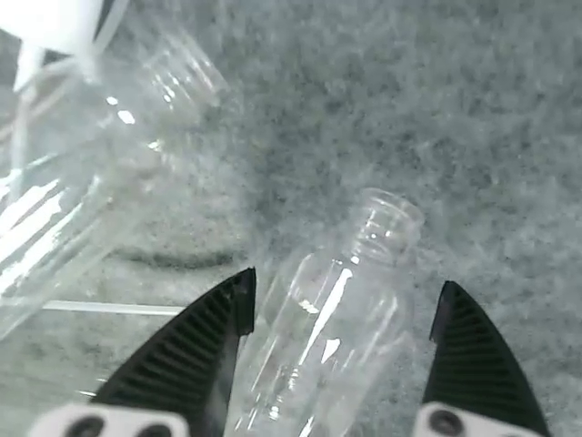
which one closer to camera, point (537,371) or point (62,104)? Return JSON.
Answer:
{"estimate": "point (62,104)"}
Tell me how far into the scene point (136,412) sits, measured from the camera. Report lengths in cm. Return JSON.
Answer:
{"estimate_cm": 7.6}
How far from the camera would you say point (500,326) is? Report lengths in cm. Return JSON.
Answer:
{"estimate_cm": 14.4}
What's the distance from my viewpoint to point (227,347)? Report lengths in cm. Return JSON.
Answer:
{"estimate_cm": 10.2}
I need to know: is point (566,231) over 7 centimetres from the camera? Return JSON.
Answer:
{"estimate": true}
